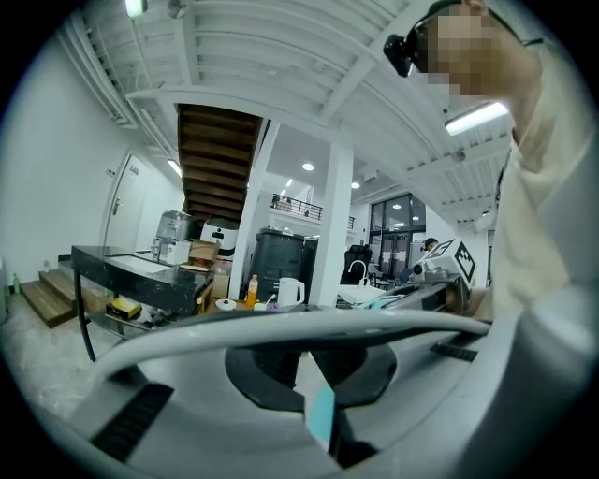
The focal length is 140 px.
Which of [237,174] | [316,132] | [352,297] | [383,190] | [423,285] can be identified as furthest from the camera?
[383,190]

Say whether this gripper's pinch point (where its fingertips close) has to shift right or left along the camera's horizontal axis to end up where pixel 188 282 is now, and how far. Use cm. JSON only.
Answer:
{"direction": "left", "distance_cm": 61.7}

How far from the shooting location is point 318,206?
8.089 m

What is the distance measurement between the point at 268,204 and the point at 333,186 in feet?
5.501

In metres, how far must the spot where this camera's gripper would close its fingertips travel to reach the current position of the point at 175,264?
1.217

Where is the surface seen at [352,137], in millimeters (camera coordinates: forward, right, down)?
(1583, 662, -1326)

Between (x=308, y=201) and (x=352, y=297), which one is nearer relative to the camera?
(x=352, y=297)

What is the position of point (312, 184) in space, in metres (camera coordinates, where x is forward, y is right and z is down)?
(7.517, 0.546, -2.897)

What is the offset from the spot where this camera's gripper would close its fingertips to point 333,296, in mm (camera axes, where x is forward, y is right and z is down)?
(1249, 312, 549)

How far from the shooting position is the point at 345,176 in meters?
1.486

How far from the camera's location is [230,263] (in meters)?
1.616

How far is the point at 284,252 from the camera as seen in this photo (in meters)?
1.584

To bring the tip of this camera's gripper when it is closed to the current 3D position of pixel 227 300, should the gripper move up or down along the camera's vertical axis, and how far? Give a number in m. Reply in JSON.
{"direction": "down", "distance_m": 0.402}

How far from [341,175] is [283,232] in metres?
0.905

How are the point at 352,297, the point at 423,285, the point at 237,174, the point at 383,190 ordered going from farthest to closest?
1. the point at 383,190
2. the point at 237,174
3. the point at 352,297
4. the point at 423,285

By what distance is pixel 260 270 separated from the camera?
149.1 centimetres

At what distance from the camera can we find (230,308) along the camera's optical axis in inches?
32.35

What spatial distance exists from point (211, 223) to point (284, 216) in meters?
5.383

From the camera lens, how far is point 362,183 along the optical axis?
22.488 ft

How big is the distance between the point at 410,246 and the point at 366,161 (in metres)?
5.791

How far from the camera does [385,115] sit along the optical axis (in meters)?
1.266

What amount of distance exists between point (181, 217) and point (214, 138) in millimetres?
1275

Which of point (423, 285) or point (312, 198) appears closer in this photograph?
point (423, 285)

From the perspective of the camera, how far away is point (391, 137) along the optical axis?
157.2 centimetres

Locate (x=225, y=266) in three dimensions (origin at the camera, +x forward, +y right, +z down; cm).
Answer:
(154.1, -91.7, 34.7)

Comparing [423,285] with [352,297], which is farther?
[352,297]

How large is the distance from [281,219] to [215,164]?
5074 mm
